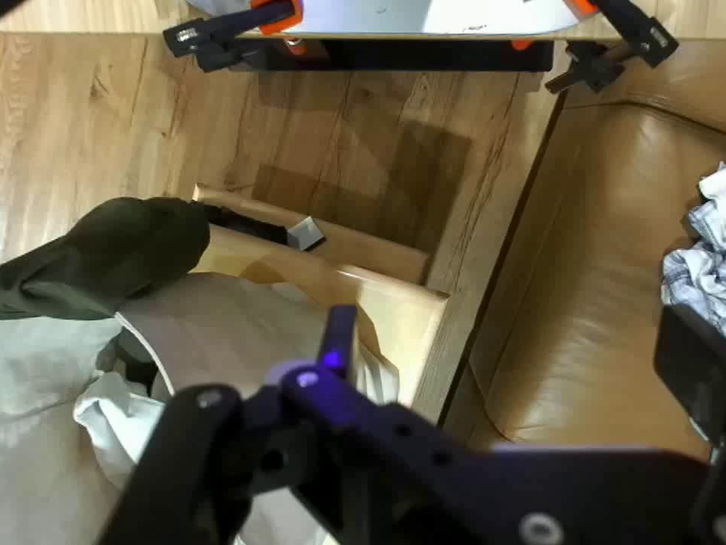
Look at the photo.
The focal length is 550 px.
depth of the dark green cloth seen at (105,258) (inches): 22
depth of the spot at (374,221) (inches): 51
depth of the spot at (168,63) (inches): 49
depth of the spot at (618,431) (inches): 36
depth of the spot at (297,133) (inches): 50
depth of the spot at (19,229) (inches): 53
